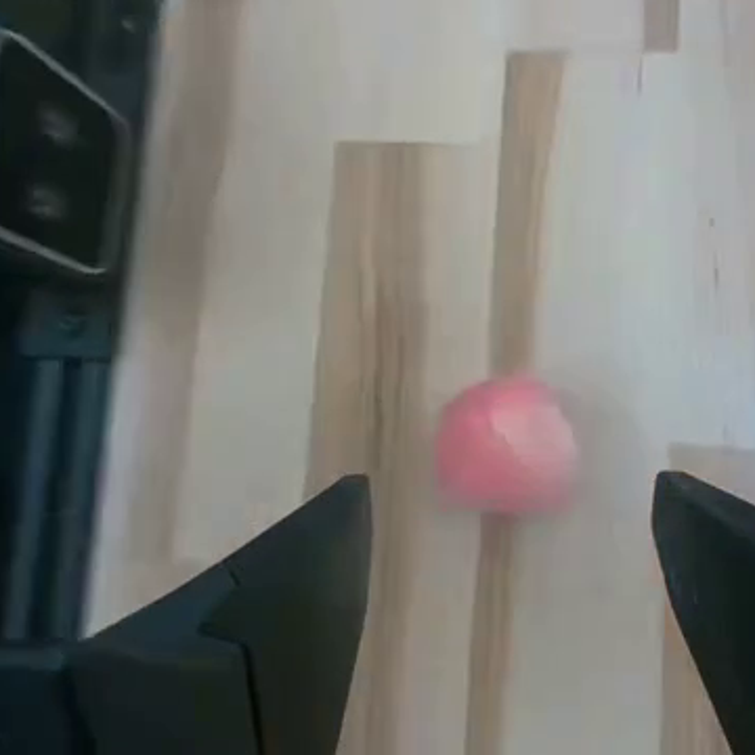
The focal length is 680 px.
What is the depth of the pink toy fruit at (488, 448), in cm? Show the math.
Actual size ≈ 3.0 cm
Edges: (434, 456), (573, 436)
Size in pixels = √((573 - 434)² + (456 - 436)²) = 140 px
Depth = focal length · actual size / size in pixels = 680 · 3.0 / 140 = 14.6 cm
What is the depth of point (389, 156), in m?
0.177
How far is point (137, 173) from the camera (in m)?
0.182
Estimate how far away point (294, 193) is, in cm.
17.9
